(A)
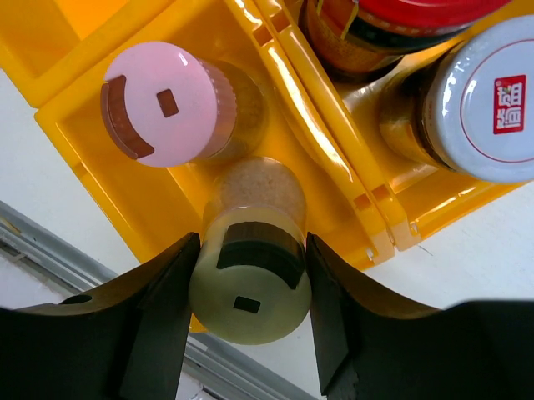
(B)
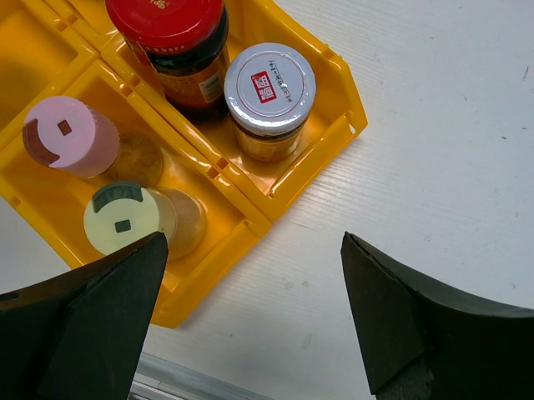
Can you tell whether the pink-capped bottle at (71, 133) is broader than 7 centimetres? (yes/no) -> No.
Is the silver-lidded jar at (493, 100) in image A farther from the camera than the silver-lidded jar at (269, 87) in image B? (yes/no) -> No.
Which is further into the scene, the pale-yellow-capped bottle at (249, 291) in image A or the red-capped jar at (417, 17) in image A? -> The pale-yellow-capped bottle.
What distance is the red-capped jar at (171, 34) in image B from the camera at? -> 18 centimetres.
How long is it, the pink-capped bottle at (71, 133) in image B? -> 12 centimetres.
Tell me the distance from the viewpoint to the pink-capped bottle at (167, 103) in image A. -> 12 centimetres.
